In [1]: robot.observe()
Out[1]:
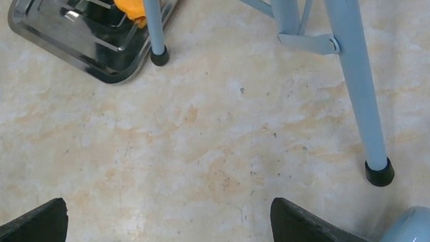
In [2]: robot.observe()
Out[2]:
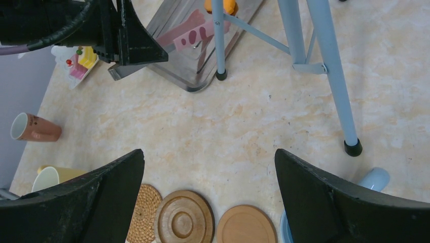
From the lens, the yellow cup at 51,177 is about 40.9 cm away.
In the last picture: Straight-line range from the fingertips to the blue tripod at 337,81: 14.0 cm.
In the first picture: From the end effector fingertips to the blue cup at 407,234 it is 17.8 cm.
